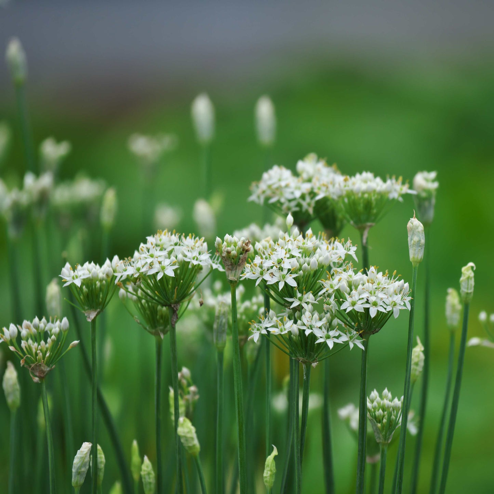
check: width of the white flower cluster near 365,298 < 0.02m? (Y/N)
N

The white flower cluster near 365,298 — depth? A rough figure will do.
The white flower cluster near 365,298 sits about 0.32m away.

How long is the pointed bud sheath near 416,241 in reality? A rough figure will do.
About 0.02m.

